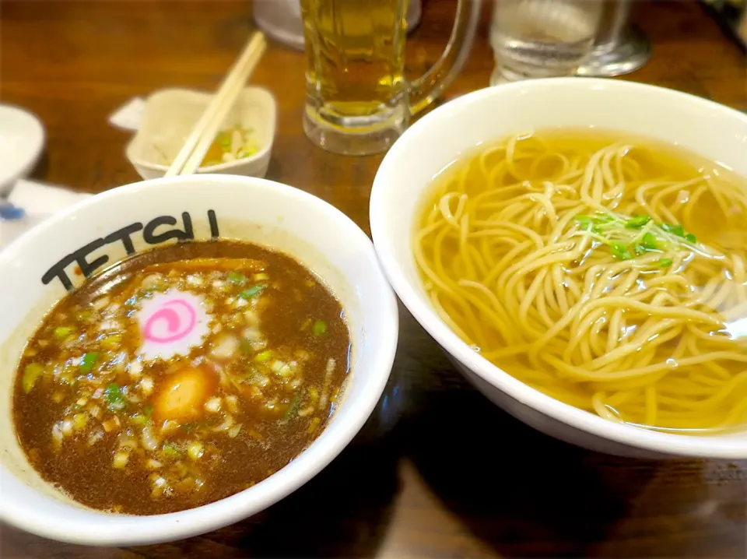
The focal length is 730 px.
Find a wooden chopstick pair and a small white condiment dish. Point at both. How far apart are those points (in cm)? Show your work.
Wooden chopstick pair: pixel (217, 109), depth ≈ 43.8 cm
Small white condiment dish: pixel (181, 120), depth ≈ 48.2 cm
Difference in the image plane ≈ 3.3 cm
Depth difference = 48.2 − 43.8 = 4.4 cm
Distance = √(difference in the image plane² + depth difference²) = √(3.3² + 4.4²) = 5.5 cm
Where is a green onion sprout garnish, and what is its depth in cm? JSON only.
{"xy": [634, 236], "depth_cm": 37.6}
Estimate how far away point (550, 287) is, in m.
0.367
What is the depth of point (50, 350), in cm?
32.9
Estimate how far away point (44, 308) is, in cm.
33.8
